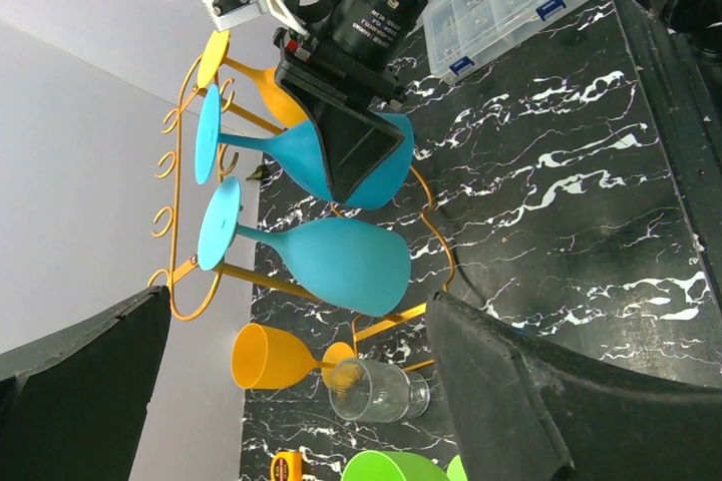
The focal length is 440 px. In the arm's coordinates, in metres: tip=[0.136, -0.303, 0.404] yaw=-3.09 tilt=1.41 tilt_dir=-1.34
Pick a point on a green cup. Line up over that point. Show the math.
Green cup: at (386, 460)
Going straight down, the gripper lands at: (632, 389)
Error right in the picture ≈ -0.170 m
Error up in the picture ≈ -0.055 m
Picture right, in the arm's axes = (cos(yaw), sin(yaw)) = (cos(-3.09), sin(-3.09)) = (-0.999, -0.052)
Picture up, in the arm's axes = (-sin(yaw), cos(yaw)) = (0.052, -0.999)
Move = error right · picture right + error up · picture up = -0.170 · (-0.999, -0.052) + (-0.055) · (0.052, -0.999) = (0.167, 0.064) m
New position = tip + move = (0.136, -0.303) + (0.167, 0.064) = (0.303, -0.239) m
Length of the move = √(0.167² + 0.064²) = 0.179 m
Lined up before moving (within 0.02 m)? 0.179 ≥ 0.02, so no
